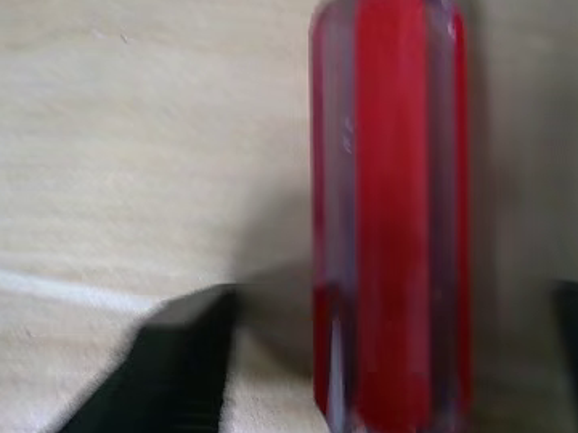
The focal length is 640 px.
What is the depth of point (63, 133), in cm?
10.7
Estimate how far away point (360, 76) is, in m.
0.09
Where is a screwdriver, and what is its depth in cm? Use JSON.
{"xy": [387, 42], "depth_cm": 8.7}
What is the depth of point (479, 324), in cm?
10.2
